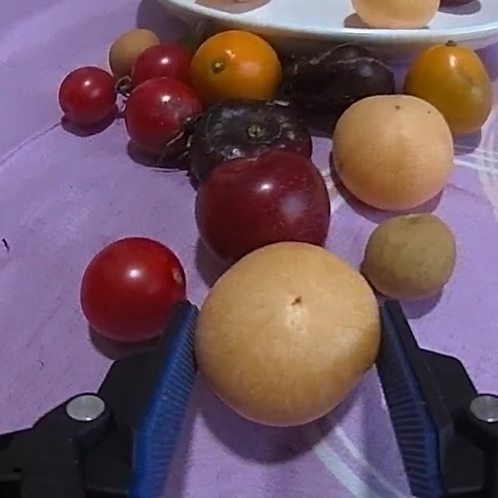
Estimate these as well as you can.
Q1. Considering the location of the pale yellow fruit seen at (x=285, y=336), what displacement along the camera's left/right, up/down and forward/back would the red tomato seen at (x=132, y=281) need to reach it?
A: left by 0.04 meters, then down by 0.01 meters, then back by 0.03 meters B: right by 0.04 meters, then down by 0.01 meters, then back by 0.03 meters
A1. B: right by 0.04 meters, then down by 0.01 meters, then back by 0.03 meters

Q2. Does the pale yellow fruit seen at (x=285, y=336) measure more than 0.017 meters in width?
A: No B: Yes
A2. B: Yes

